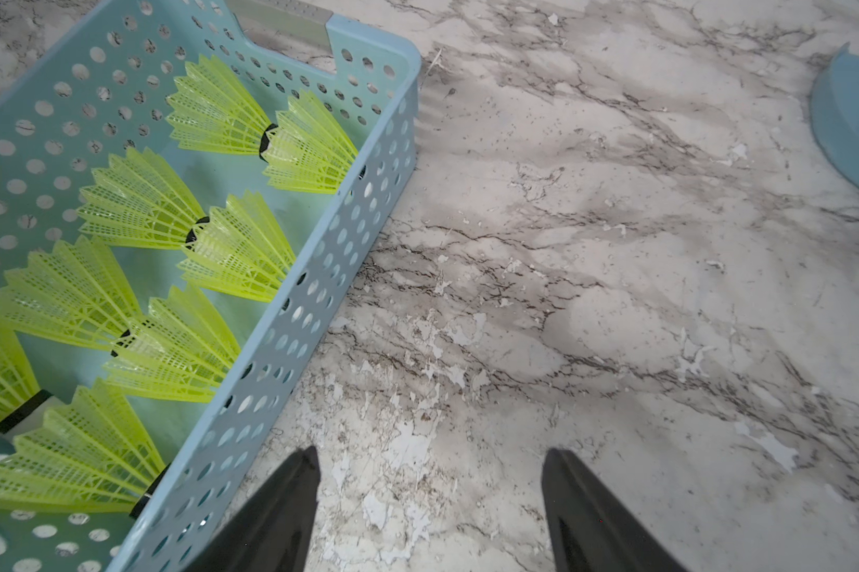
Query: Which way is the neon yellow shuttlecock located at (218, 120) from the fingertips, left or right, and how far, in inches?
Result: Left by 5.4 in.
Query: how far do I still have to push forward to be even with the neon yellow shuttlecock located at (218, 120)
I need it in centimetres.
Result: Roughly 18.8 cm.
